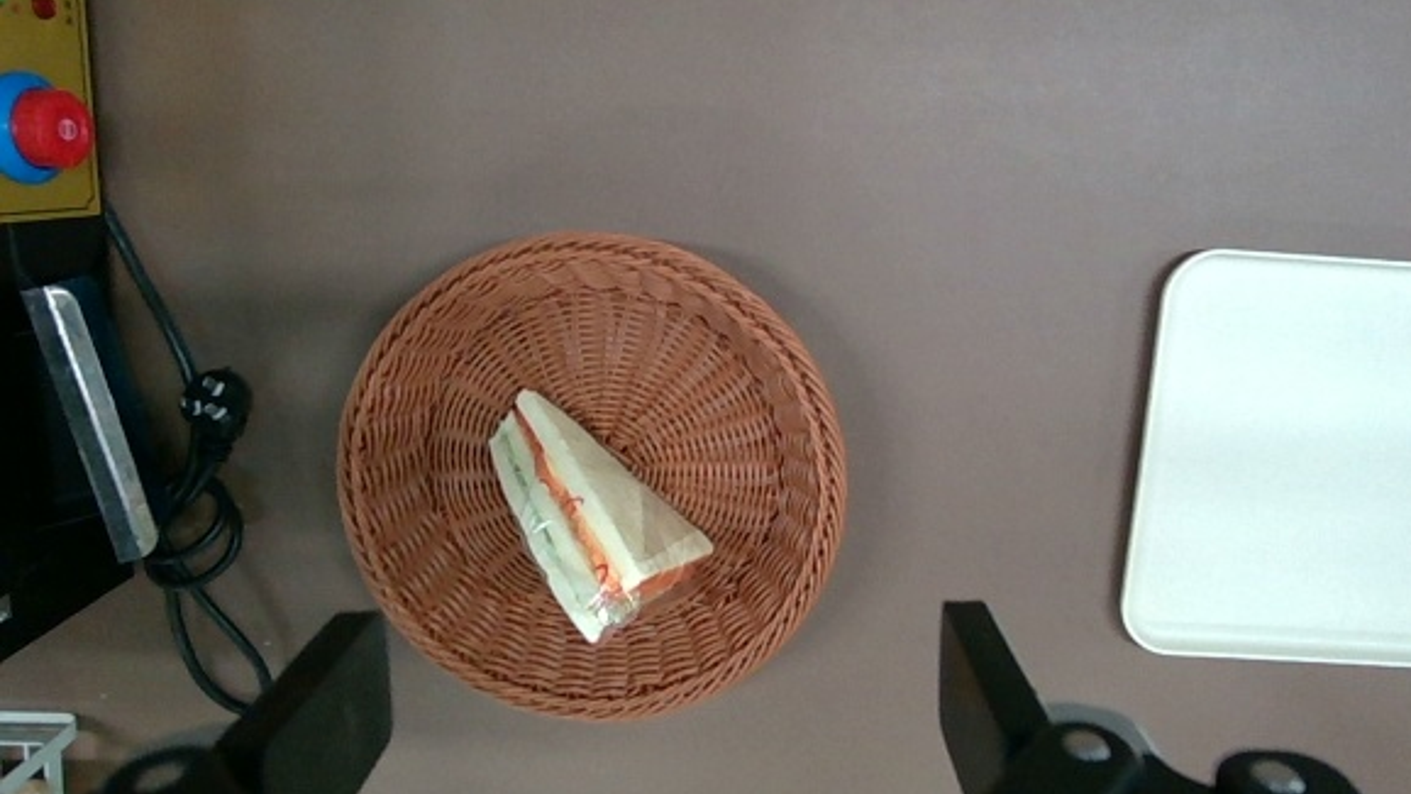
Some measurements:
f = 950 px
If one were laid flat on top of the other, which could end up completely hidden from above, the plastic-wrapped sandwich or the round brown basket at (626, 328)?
the plastic-wrapped sandwich
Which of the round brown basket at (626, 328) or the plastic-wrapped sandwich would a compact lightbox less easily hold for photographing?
the round brown basket
